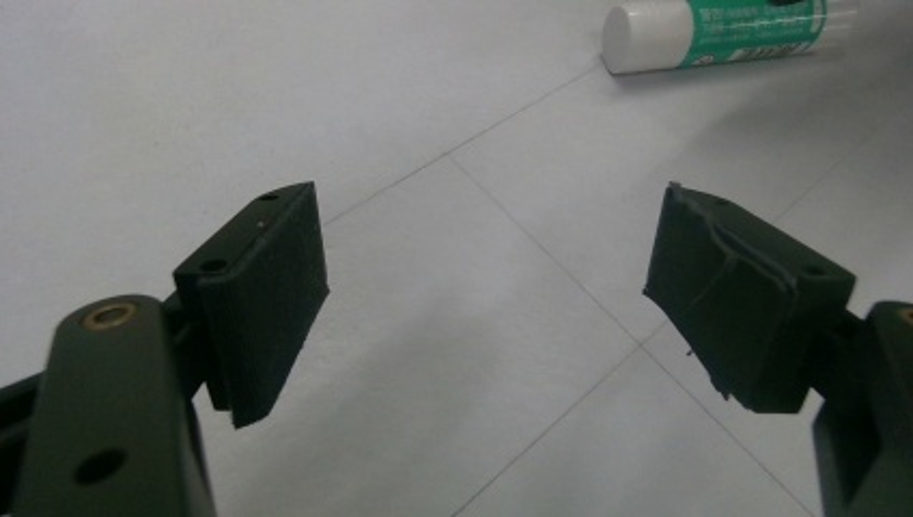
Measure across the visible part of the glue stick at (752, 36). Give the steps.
Actual size ~ 9.9 cm
Edge pixels: (604, 36), (847, 36)
Size in pixels = 847 - 604 = 243 px
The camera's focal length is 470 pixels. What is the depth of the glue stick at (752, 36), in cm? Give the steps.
Distance = focal length * actual size / size in pixels = 470 * 9.9 / 243 = 19.1 cm
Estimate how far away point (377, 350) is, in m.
0.134
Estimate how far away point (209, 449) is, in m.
0.120
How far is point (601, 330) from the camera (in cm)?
13.9
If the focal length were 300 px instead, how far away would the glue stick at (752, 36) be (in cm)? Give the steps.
Distance = focal length * actual size / size in pixels = 300 * 9.9 / 243 = 12.2 cm
